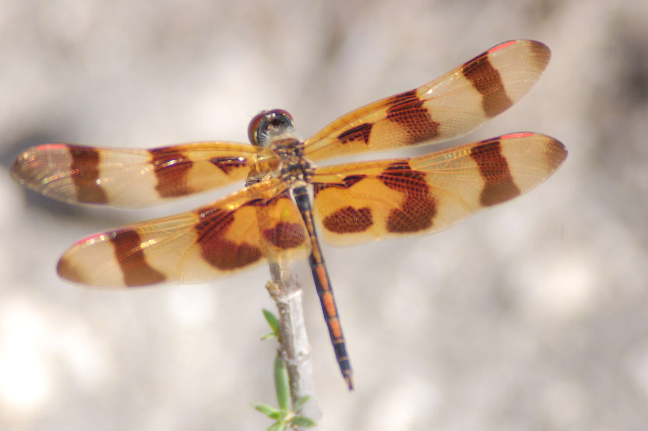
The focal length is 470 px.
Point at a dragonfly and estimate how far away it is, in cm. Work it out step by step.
Pixel: (303, 187)
Edges: (58, 261), (556, 141)
Span in the image = √((556 − 58)² + (261 − 141)²) = 512 px
Physical span ≈ 6.9 cm
Distance = focal length × physical span ÷ span in the image = 470 × 6.9 ÷ 512 = 6.3 cm
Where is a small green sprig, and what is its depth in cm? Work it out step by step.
Pixel: (282, 391)
Edges: (267, 310), (288, 426)
Span in the image = √((288 − 267)² + (426 − 310)²) = 118 px
Physical span ≈ 1.4 cm
Distance = focal length × physical span ÷ span in the image = 470 × 1.4 ÷ 118 = 5.6 cm
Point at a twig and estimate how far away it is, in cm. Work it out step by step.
Pixel: (294, 336)
Edges: (280, 263), (311, 429)
Span in the image = √((311 − 280)² + (429 − 263)²) = 169 px
Physical span ≈ 1.9 cm
Distance = focal length × physical span ÷ span in the image = 470 × 1.9 ÷ 169 = 5.3 cm
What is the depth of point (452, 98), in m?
0.07
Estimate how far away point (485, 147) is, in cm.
6.2
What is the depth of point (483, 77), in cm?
6.4
